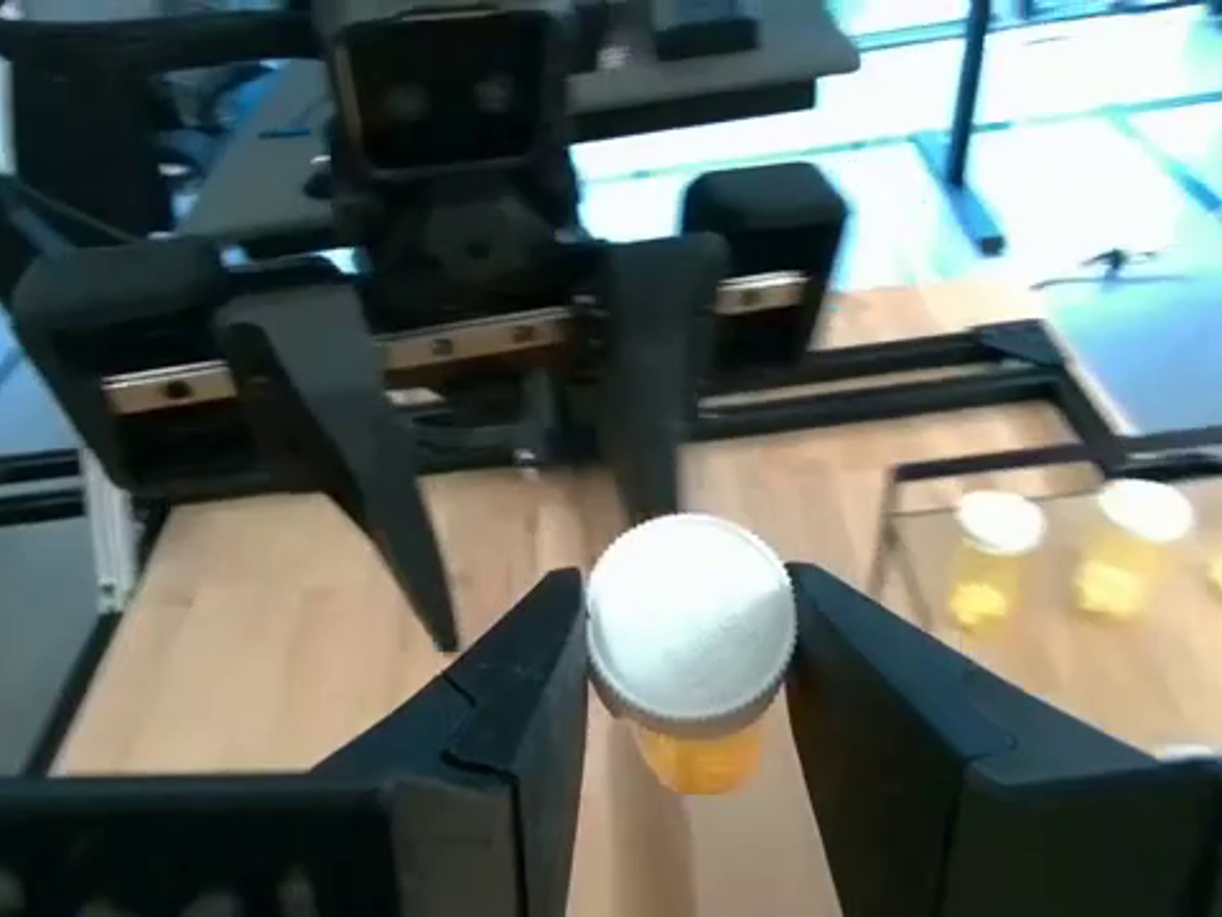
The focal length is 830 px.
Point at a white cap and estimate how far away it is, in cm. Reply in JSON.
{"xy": [688, 594], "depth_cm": 9.9}
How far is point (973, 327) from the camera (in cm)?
69.5
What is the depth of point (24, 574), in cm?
178.4
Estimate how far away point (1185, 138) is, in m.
2.625
